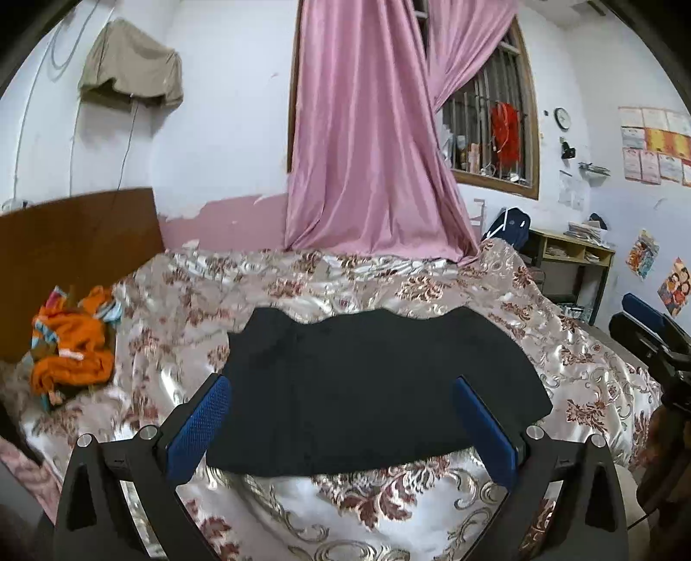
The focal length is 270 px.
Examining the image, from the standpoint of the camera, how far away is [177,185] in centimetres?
128.3

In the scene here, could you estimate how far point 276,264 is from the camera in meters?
1.160

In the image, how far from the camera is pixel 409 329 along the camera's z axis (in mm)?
446

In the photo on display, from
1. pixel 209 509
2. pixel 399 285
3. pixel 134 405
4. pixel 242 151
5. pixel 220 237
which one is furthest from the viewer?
pixel 220 237

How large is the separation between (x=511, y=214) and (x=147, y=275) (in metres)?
2.068

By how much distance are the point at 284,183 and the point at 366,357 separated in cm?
126.4

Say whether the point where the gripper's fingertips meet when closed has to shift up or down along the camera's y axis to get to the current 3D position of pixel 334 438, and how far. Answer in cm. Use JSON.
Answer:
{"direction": "down", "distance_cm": 12.7}

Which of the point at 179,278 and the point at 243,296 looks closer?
the point at 243,296

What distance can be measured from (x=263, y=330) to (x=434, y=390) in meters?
0.272

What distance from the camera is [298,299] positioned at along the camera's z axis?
0.747 metres

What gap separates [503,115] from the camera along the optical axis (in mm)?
1218

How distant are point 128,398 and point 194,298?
0.473 meters

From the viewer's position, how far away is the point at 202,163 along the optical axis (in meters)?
1.259

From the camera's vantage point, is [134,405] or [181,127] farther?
[181,127]

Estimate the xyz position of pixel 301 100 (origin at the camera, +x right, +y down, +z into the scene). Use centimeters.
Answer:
(-20.4, -102.1, 106.7)

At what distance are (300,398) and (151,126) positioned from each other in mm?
1822

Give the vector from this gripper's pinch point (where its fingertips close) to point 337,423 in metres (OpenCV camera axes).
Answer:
(-0.004, 0.113, 0.169)

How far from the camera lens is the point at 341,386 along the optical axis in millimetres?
341

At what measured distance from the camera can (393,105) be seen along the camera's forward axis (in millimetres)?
1102

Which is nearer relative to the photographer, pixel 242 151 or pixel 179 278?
pixel 179 278

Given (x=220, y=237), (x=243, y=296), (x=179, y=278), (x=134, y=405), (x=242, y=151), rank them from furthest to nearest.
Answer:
(x=220, y=237)
(x=242, y=151)
(x=179, y=278)
(x=243, y=296)
(x=134, y=405)

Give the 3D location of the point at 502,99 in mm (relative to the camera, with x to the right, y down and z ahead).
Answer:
(1133, -1423, 1214)

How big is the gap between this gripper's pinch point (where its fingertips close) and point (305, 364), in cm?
25.4

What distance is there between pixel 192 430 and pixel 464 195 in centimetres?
175.5

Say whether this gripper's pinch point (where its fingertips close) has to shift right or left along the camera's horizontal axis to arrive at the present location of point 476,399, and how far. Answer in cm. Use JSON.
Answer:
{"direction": "right", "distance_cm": 5.1}

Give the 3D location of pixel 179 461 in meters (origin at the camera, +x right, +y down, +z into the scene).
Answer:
(-0.051, 0.050, 0.061)

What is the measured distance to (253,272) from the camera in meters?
1.152
